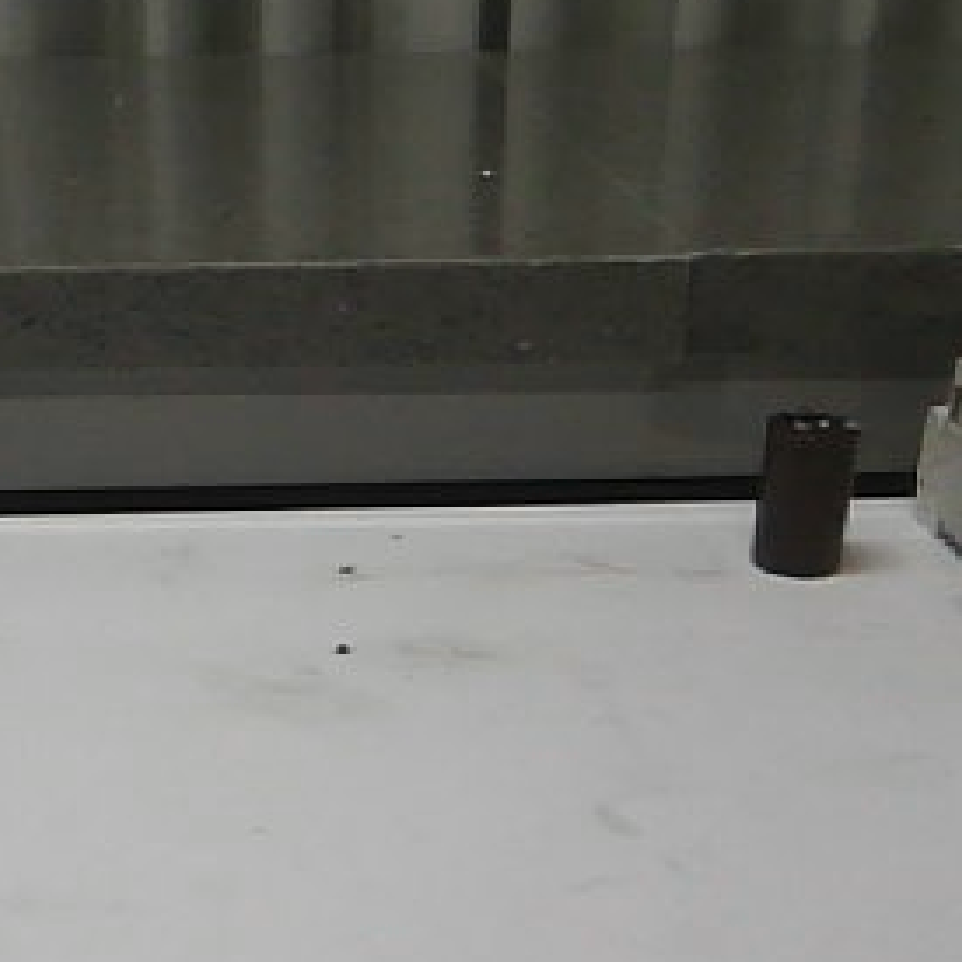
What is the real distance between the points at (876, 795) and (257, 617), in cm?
20.8
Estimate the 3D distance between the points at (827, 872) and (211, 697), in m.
0.186
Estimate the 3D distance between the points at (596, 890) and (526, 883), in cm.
1.7
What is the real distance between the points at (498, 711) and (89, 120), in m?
0.891
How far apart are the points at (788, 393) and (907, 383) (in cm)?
4.5
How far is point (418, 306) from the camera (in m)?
0.620
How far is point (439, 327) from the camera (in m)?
0.621
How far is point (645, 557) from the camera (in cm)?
61.2
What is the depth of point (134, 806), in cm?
46.5
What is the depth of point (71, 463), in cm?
66.3
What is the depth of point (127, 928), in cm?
41.3
